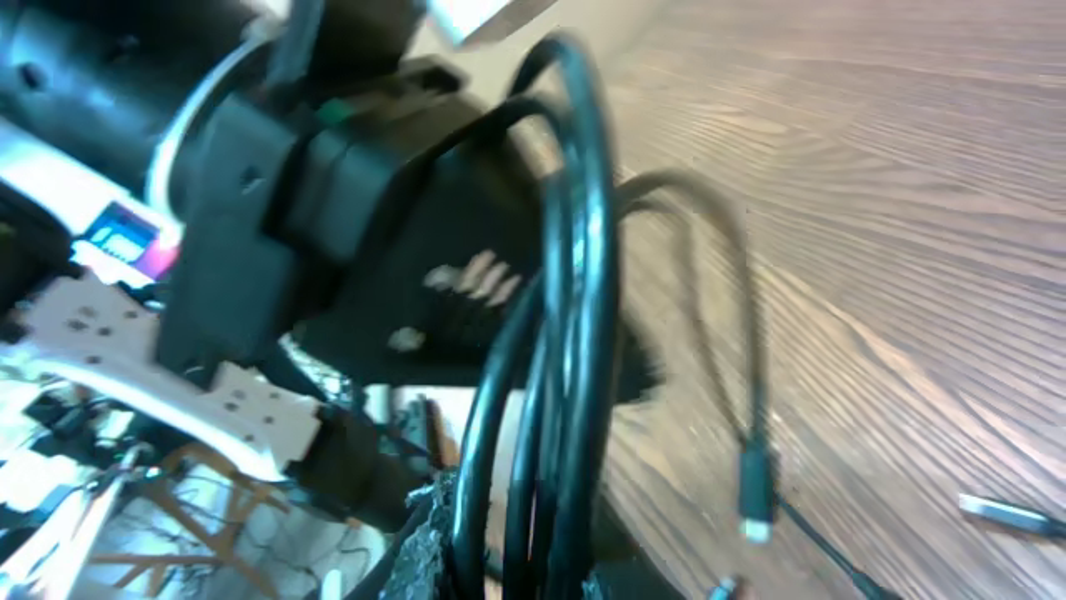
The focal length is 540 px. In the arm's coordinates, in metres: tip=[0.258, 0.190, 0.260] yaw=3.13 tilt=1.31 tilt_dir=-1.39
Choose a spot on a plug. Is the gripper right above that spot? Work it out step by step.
Plug: pixel (758, 484)
Where the gripper would land: (527, 495)
Gap right in the picture ~ -0.019 m, ignoring height (the point only appears right of the landing spot because of the viewpoint)
Gap up in the picture ~ 0.123 m
Picture right, in the arm's axes = (cos(yaw), sin(yaw)) = (cos(3.13), sin(3.13)) = (-1.000, 0.012)
Picture up, in the arm's axes = (-sin(yaw), cos(yaw)) = (-0.012, -1.000)
Move = gap right * picture right + gap up * picture up = -0.019 * (-1.000, 0.012) + 0.123 * (-0.012, -1.000) = (0.018, -0.123) m
Goal = tip + move = (0.258, 0.190) + (0.018, -0.123) = (0.276, 0.067) m
Distance to move = sqrt(0.018**2 + (-0.123)**2) = 0.124 m
Lined up (within 0.02 m)? 0.124 >= 0.02, so no
